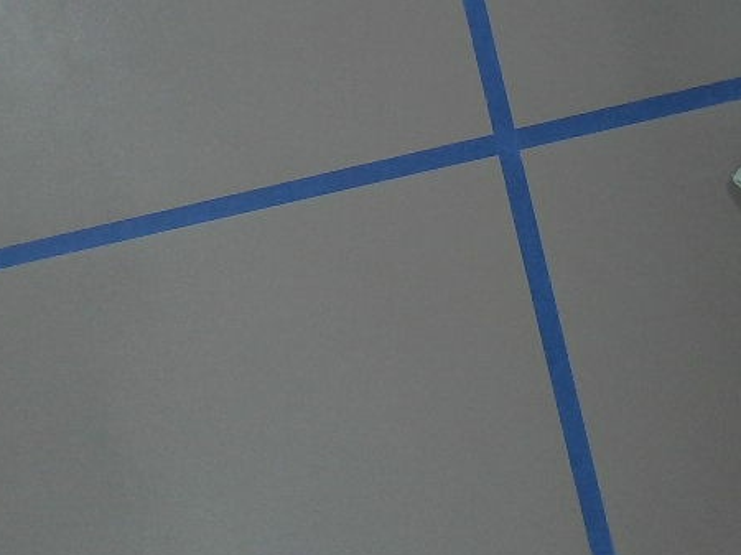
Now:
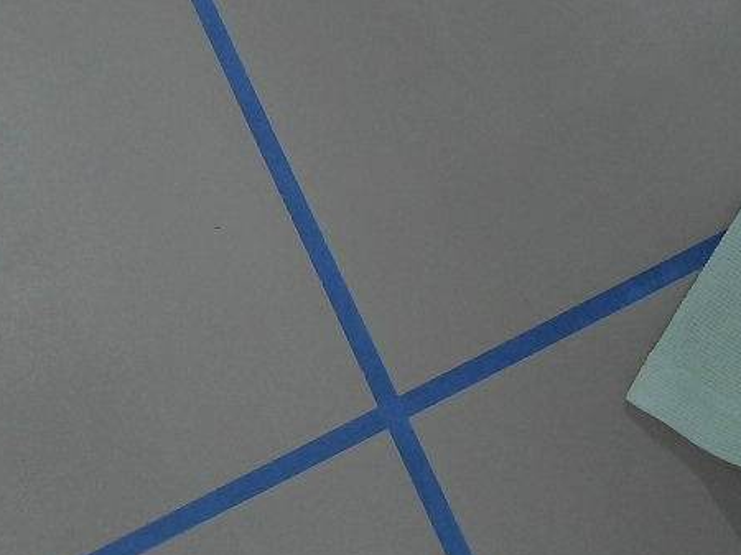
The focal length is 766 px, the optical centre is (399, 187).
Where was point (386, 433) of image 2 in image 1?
[495, 159]
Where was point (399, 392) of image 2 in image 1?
[516, 126]
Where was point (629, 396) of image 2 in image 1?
[735, 175]
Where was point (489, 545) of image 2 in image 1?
[568, 276]
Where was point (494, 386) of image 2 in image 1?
[609, 139]
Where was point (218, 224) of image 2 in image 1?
out of view
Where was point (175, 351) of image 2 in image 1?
[312, 42]
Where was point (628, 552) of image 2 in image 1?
[694, 310]
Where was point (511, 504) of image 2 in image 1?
[597, 246]
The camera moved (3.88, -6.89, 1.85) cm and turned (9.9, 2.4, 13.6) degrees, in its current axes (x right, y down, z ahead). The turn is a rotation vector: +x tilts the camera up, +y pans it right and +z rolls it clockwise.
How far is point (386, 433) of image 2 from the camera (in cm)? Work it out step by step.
Same point in image 1: (495, 159)
Lens distortion: small
With the camera's turn undone = (495, 159) rotated by (-9.9, -2.4, -13.6) degrees = (470, 272)
Disparity in y = 272 - 433 = -161 px
Pixels from centre = 272 - 187 = 85 px
Depth = (focal length * move down - pixels from centre * move ahead) / disparity = (766 * (-6.89) - 85 * 1.85) / (-161) = (-5277.74 - 157.25) / (-161) = -5434.99 / (-161) = 33.8 cm
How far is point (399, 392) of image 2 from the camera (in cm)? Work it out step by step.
Same point in image 1: (516, 126)
Lens distortion: small
With the camera's turn undone = (516, 126) rotated by (-9.9, -2.4, -13.6) degrees = (482, 236)
Disparity in y = 236 - 392 = -156 px
Pixels from centre = 236 - 187 = 49 px
Depth = (focal length * move down - pixels from centre * move ahead) / disparity = (766 * (-6.89) - 49 * 1.85) / (-156) = (-5277.74 - 90.65) / (-156) = -5368.39 / (-156) = 34.4 cm
